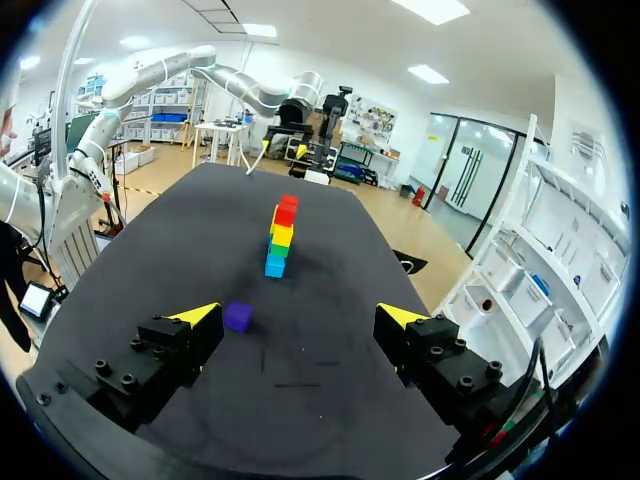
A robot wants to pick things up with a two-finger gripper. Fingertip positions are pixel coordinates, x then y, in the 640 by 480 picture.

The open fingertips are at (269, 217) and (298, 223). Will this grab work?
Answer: Yes

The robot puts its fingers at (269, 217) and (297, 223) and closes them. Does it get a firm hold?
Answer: Yes

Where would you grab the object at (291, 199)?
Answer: [[268, 219], [298, 225]]

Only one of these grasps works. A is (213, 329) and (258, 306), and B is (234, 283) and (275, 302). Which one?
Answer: A

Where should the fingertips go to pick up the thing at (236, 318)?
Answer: [[222, 312], [256, 327]]

